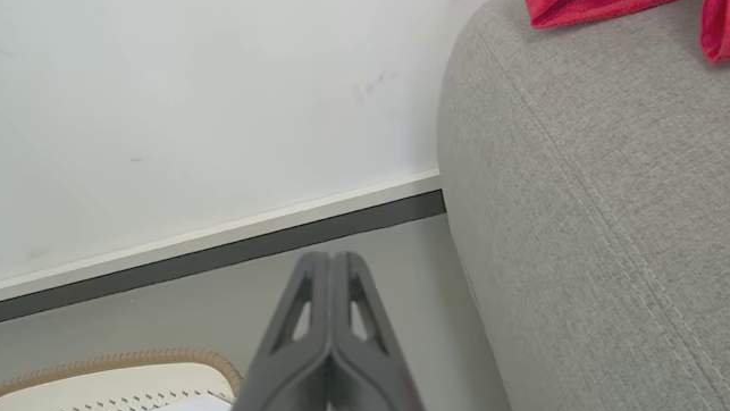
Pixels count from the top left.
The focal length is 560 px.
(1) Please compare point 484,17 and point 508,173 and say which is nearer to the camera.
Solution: Pretty sure it's point 508,173.
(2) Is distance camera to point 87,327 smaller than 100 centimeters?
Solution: Yes.
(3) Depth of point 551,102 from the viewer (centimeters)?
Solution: Maybe 31.5 centimeters.
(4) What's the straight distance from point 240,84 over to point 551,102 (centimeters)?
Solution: Roughly 38.3 centimeters.
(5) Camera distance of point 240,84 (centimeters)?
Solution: About 60.3 centimeters from the camera.
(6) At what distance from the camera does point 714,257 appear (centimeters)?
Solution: Depth: 20.9 centimeters.
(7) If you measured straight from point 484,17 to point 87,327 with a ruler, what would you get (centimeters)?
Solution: The distance is about 64.7 centimeters.
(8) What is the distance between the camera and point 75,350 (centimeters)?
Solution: The camera is 70.6 centimeters from point 75,350.
